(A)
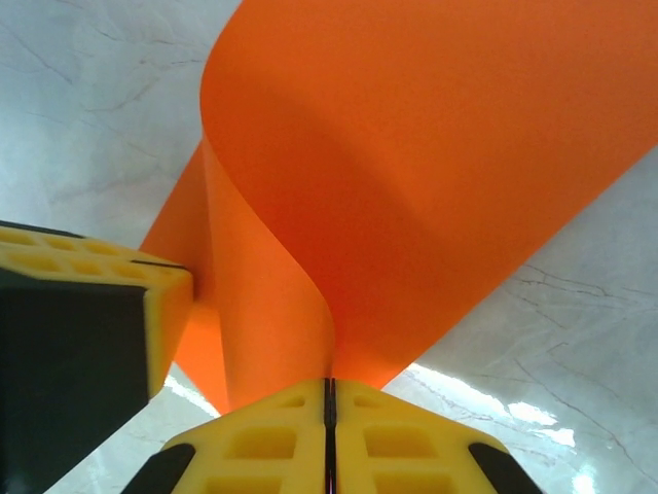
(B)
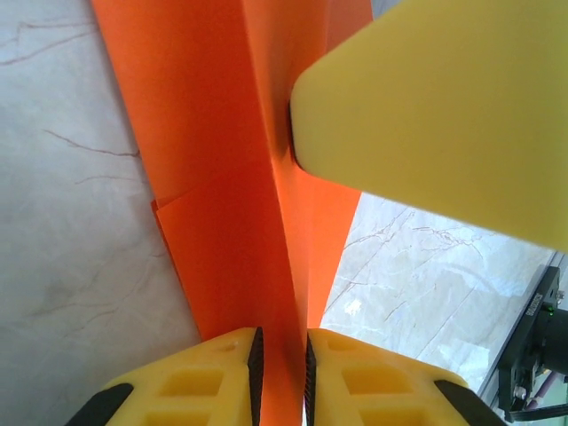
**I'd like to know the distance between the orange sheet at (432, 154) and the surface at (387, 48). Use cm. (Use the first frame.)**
around 3.0 centimetres

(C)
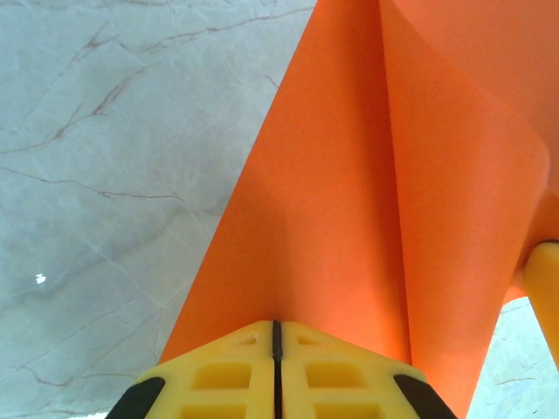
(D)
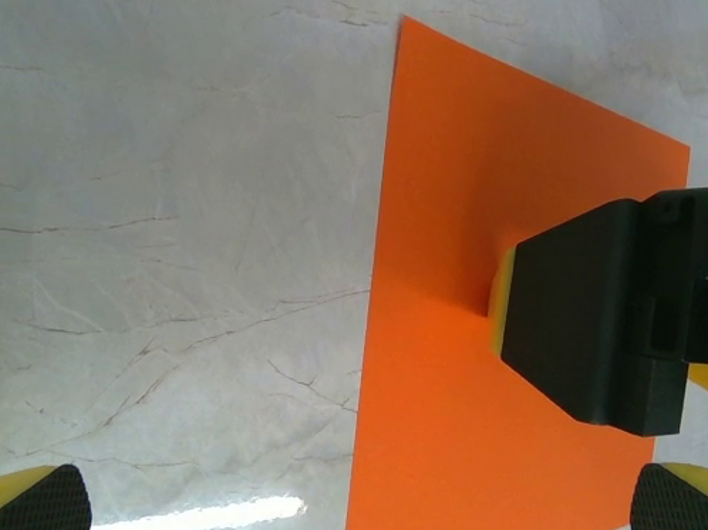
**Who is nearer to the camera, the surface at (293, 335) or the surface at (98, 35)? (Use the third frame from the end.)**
the surface at (98, 35)

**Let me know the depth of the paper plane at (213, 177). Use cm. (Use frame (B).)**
around 7.3 centimetres

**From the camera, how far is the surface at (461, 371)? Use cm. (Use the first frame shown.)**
around 11.1 centimetres

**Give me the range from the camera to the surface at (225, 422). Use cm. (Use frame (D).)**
around 15.1 centimetres

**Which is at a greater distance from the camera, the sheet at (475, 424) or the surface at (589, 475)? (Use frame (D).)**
the surface at (589, 475)

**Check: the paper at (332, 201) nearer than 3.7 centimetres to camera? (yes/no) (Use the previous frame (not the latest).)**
no

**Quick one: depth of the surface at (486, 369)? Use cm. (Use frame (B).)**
around 27.5 centimetres

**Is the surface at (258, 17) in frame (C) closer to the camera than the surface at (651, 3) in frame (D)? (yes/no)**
yes

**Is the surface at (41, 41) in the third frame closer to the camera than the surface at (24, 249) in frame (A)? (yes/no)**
yes

